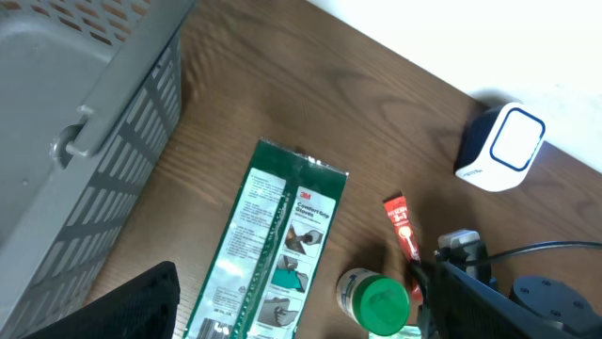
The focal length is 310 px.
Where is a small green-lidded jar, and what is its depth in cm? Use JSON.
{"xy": [372, 298], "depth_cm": 35.9}
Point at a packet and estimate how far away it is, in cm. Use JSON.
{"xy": [273, 243], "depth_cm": 40.6}
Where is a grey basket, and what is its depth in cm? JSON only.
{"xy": [90, 98], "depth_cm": 13.7}
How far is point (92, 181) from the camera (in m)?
0.191
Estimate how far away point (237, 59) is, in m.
0.450
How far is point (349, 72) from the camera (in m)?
0.493
